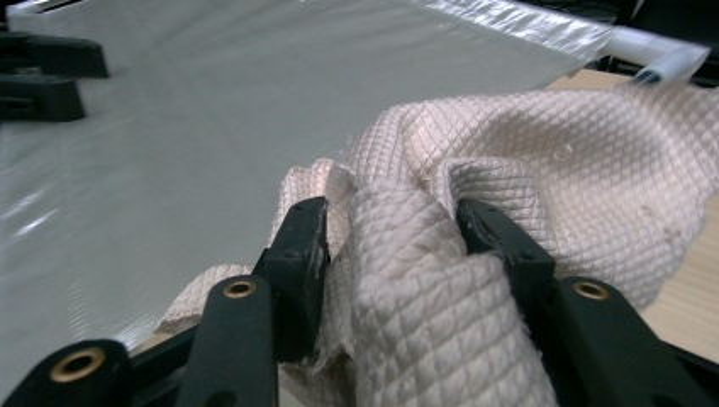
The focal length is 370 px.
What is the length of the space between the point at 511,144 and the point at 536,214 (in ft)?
0.069

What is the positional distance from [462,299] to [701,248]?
355mm

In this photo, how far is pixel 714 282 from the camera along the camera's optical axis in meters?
0.276

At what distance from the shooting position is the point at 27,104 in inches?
7.86

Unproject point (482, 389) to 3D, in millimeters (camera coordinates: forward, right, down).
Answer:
(47, 16, 24)

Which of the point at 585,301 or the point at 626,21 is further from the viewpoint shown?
the point at 626,21

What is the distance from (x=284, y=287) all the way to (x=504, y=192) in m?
0.065

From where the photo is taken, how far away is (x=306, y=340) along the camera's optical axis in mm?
68

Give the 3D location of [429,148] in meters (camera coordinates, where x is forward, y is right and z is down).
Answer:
(0.098, 0.019, -0.014)

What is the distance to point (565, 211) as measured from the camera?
0.105m

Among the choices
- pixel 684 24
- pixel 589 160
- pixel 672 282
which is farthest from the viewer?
pixel 684 24

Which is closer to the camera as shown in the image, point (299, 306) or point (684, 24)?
point (299, 306)

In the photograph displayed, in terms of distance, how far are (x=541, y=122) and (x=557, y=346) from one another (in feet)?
0.220

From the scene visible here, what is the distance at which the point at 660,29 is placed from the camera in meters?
0.891

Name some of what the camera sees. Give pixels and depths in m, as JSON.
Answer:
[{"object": "pale pink quilted cloth", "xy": [543, 144], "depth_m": 0.106}]

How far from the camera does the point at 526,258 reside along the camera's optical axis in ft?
0.216

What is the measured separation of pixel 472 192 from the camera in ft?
0.322

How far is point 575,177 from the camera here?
0.110m
